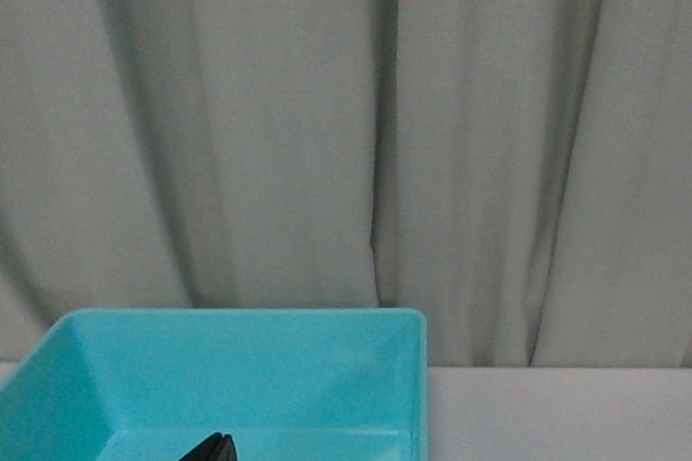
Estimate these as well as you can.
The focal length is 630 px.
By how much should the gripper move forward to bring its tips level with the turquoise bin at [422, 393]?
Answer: 20.5 centimeters.
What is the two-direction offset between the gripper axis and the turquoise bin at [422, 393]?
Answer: It's 1.0 centimeters to the left and 15.0 centimeters down.
